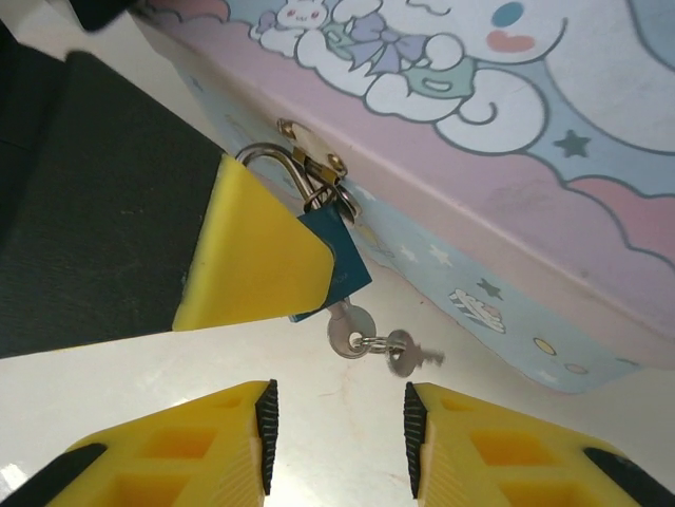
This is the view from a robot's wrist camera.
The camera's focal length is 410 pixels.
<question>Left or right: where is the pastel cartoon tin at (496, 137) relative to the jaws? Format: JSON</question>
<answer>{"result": "right"}</answer>
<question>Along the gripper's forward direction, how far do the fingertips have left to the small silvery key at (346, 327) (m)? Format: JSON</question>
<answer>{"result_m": 0.026}</answer>
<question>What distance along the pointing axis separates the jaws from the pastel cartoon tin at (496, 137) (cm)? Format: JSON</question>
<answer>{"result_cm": 1.5}</answer>
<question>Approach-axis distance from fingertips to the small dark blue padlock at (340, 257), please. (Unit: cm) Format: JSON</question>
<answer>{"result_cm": 2.8}</answer>
